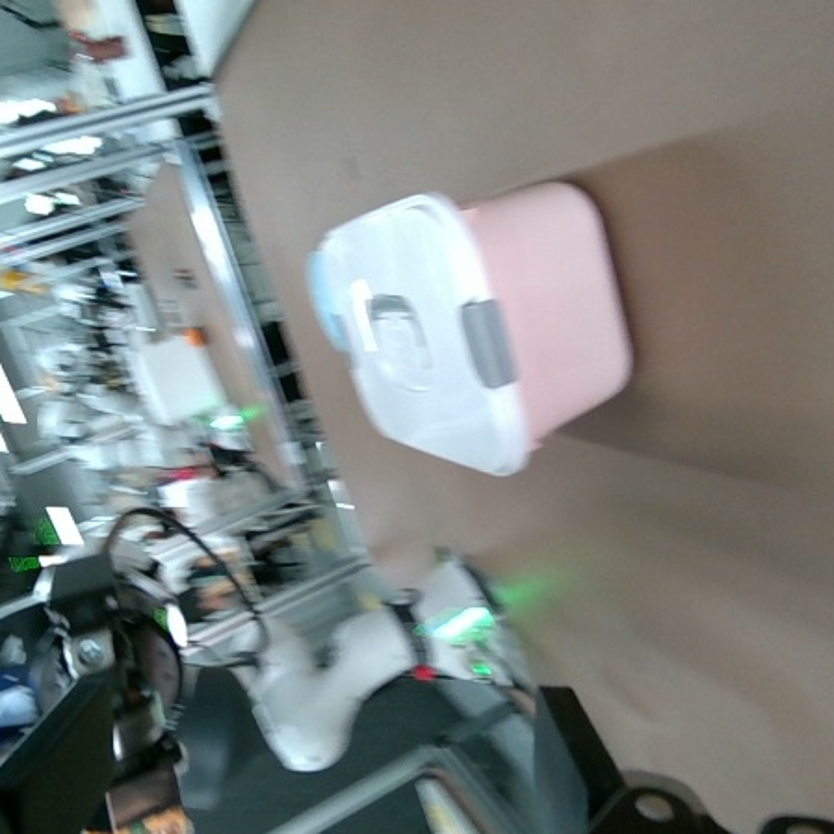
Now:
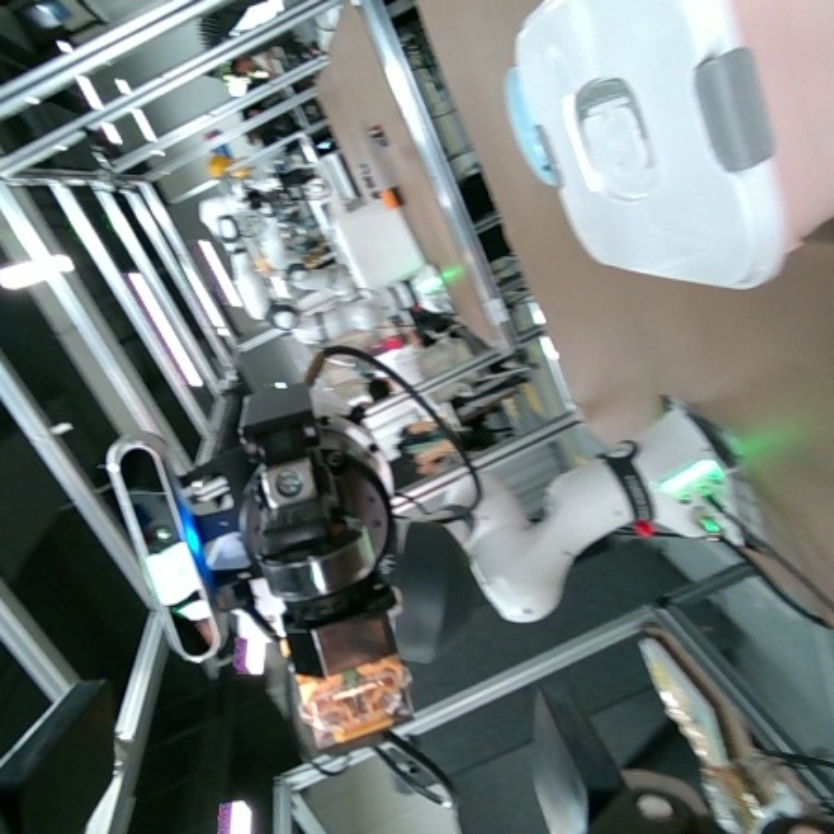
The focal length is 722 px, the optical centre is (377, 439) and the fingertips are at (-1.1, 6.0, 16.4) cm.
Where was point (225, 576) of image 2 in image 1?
[8, 732]
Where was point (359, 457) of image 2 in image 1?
[153, 614]
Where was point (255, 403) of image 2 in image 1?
[59, 573]
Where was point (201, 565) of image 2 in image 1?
out of view
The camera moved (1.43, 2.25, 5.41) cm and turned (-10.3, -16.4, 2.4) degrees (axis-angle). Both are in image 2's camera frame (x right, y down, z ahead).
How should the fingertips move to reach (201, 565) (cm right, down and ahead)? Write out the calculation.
Same point in image 1: out of view, so can't triangulate
Estimated depth ≈ 36.7 cm
Right of the camera = (x - centre x) × depth / focal length = (201 - 377) × 36.7 / 722 = -8.9 cm
Down from the camera = (y - centre y) × depth / focal length = (565 - 439) × 36.7 / 722 = 6.4 cm
From the fingertips = (right, down, depth) - fingertips = (-8.9, 6.4, 36.7) - (-1.1, 6.0, 16.4) = (-7.8, 0.4, 20.3) cm
Between the fingers? no
